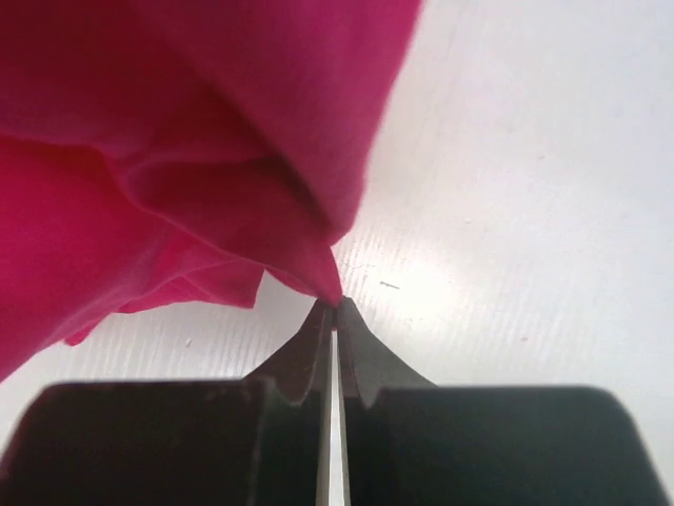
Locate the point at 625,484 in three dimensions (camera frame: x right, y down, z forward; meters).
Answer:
(0.020, 0.016, 0.028)

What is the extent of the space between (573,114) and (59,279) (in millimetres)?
260

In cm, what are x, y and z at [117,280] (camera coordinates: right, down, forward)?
(-8.8, 0.9, 16.4)

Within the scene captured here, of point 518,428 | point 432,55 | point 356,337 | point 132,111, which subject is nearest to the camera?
point 518,428

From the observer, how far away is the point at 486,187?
222 mm

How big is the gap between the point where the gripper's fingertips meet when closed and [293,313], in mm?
71

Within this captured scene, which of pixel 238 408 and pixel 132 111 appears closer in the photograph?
pixel 238 408

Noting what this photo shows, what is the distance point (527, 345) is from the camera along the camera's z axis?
0.761 feet

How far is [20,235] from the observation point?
149mm

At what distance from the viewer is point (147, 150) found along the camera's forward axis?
157 mm

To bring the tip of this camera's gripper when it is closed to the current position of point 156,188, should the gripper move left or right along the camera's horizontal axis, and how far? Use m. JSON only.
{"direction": "left", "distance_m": 0.070}

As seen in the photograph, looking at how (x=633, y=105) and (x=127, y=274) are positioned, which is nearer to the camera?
(x=127, y=274)

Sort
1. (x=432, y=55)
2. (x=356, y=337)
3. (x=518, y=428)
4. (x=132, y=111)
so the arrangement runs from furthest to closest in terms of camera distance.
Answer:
(x=432, y=55), (x=132, y=111), (x=356, y=337), (x=518, y=428)

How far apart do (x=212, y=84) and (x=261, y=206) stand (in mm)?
49

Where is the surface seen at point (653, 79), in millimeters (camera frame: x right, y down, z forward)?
(176, -100, 227)

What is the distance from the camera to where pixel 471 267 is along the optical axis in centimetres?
22.5

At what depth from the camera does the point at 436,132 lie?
0.22 meters

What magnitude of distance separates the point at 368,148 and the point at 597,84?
0.440 feet

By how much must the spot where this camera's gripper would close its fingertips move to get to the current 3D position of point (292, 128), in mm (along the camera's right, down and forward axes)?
(-17, -70, 16)

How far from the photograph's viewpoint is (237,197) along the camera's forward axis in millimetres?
166

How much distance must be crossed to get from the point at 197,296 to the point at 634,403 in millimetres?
258

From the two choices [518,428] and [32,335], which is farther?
[32,335]

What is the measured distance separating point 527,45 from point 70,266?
24.3cm

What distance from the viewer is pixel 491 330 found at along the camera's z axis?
22.9 centimetres

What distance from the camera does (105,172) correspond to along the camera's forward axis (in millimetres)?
158

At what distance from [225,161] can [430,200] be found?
4.28 inches

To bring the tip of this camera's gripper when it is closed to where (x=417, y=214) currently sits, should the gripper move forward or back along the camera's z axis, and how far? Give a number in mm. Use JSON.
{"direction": "forward", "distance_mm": 70}
